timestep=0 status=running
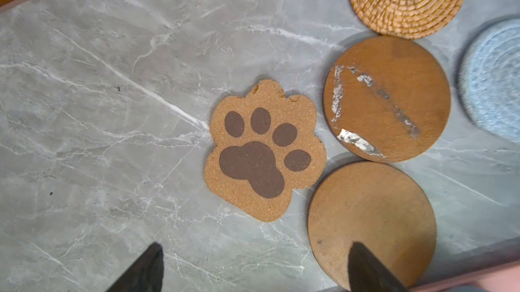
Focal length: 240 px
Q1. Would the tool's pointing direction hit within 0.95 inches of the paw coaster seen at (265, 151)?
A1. no

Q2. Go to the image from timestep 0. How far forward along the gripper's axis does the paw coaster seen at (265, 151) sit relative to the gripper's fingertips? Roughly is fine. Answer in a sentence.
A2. Depth-wise, along the approach, the paw coaster seen at (265, 151) lies in front of the fingers by 5 inches.

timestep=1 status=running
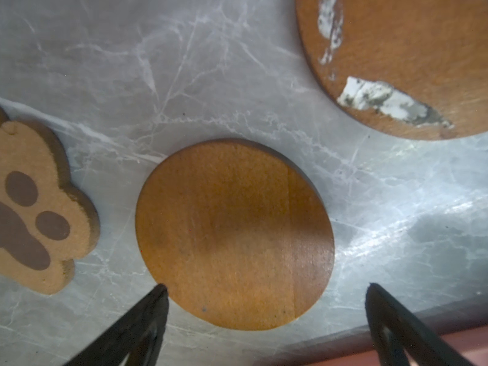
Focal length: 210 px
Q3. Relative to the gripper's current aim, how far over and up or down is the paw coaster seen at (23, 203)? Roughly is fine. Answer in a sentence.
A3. The in-plane displacement between the gripper axis and the paw coaster seen at (23, 203) amounts to 6 inches left and 1 inch up.

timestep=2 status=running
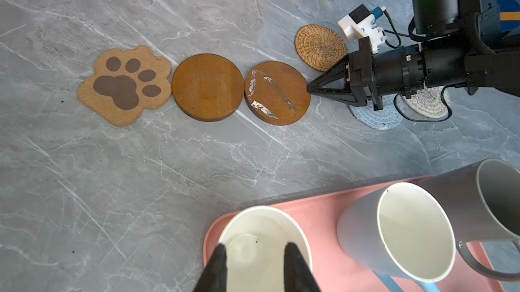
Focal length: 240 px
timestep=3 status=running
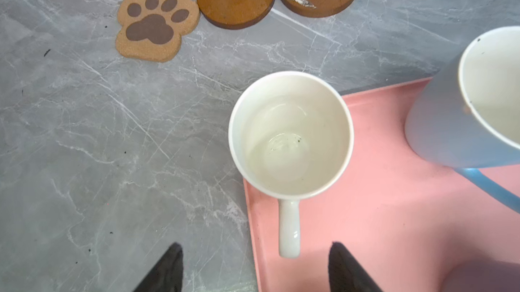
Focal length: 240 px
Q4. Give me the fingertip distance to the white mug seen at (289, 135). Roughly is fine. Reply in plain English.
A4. Straight-line range from the fingertips to the white mug seen at (289, 135): 7 inches.

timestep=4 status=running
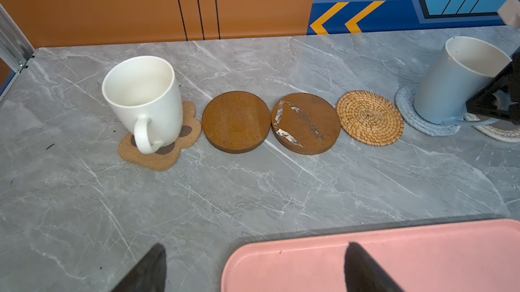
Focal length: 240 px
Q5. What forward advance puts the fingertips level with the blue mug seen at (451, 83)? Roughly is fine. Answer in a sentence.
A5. The fingertips would draw even with the blue mug seen at (451, 83) after a forward move of 10 inches.

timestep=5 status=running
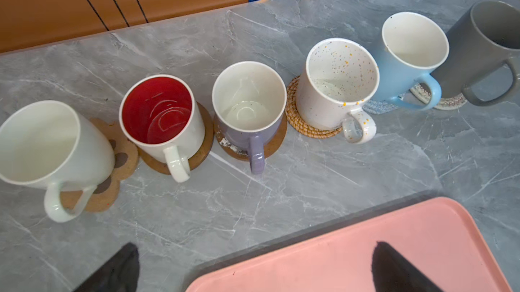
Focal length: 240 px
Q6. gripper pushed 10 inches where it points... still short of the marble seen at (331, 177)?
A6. no

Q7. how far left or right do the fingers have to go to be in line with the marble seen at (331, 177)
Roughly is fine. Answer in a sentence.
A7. The horizontal offset in the image from the tool tip to the marble seen at (331, 177) is 4 inches right.

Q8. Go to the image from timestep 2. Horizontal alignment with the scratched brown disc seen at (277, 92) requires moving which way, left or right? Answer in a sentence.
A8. For alignment with the scratched brown disc seen at (277, 92), the direction of travel is right.

